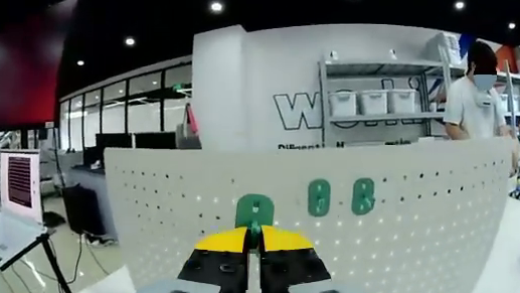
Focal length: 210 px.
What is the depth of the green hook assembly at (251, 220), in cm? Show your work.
Physical span ~ 2.2 cm
Endpoints: (236, 219), (272, 222)
Span in pixels = sqrt((272 - 236)**2 + (222 - 219)**2) = 36 px
Distance = focal length * physical span / span in pixels = 210 * 2.2 / 36 = 12.8 cm
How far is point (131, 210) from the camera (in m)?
0.307
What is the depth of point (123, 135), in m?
2.493
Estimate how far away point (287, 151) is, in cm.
23.4
